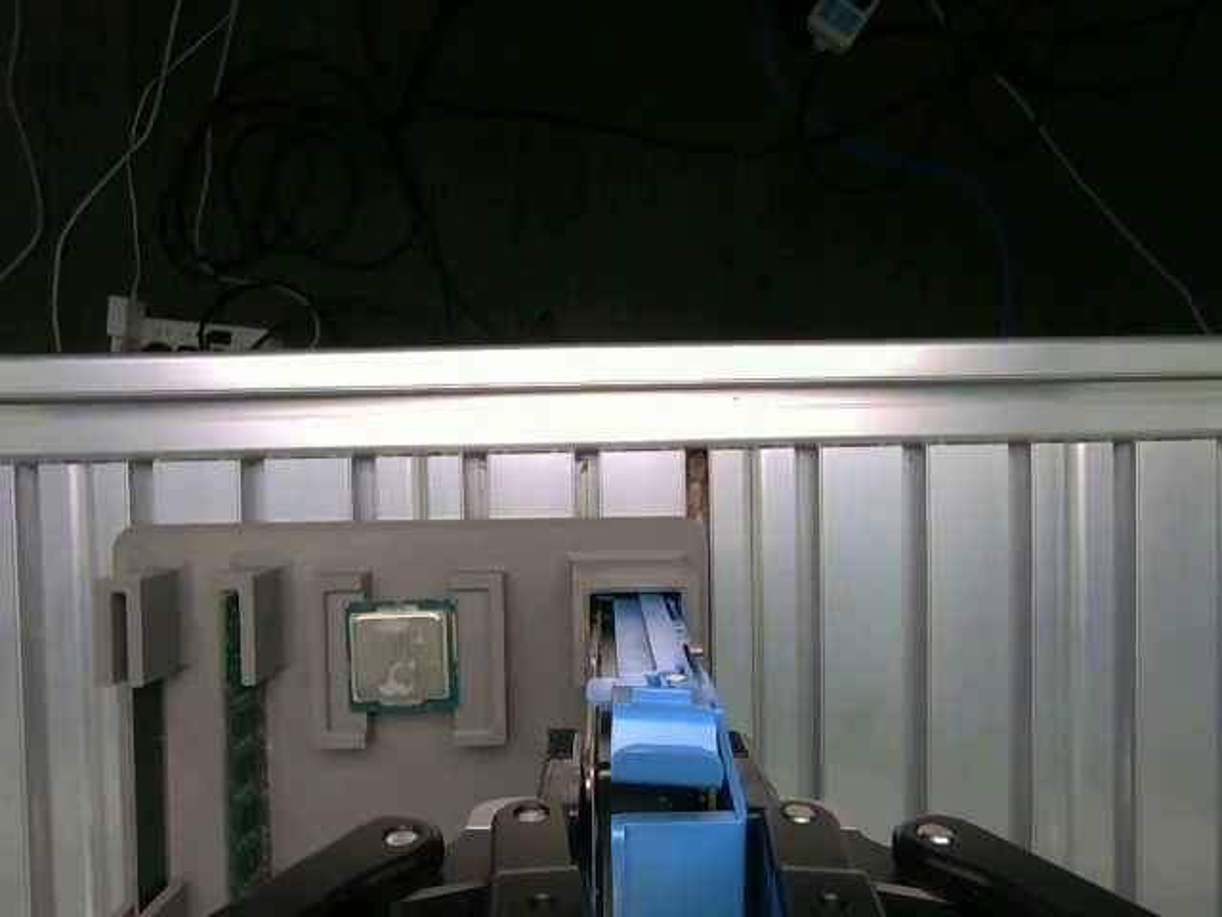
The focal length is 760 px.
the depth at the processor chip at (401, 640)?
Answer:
250 mm or so.
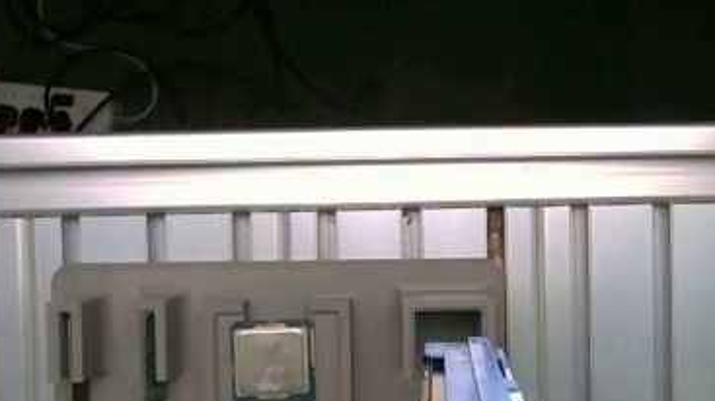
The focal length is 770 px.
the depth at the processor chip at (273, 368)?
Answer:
342 mm or so.
